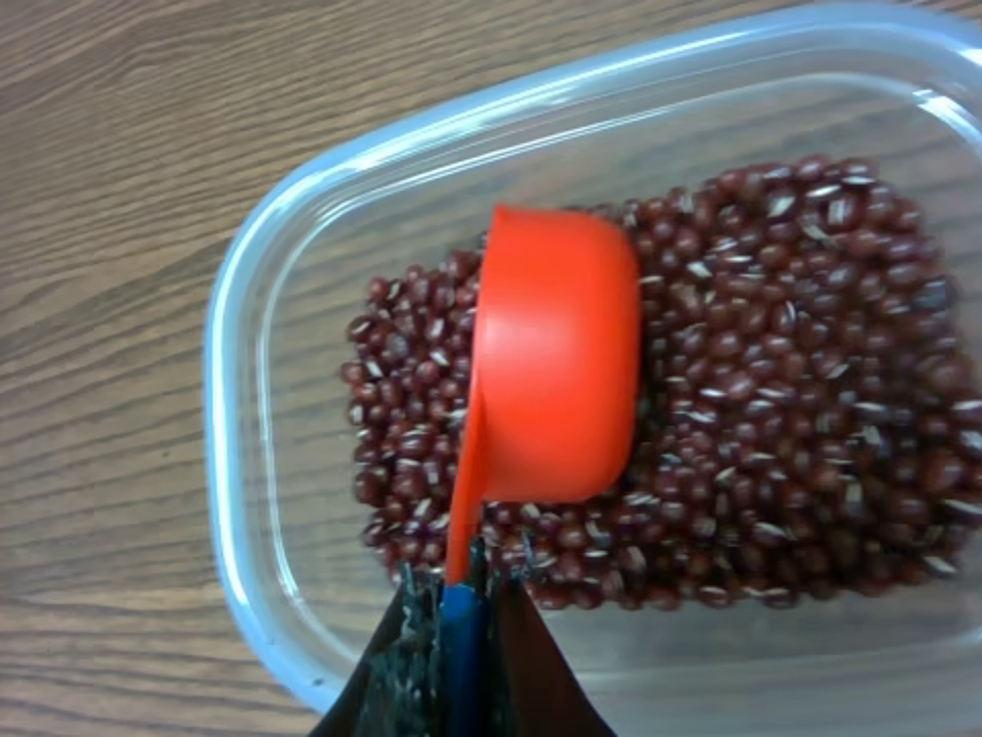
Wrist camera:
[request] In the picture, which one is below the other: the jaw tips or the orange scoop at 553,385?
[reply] the jaw tips
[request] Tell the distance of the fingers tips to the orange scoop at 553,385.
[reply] 39 mm
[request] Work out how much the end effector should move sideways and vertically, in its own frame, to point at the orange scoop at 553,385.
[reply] 12 mm right / 21 mm up
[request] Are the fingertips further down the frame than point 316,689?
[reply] no
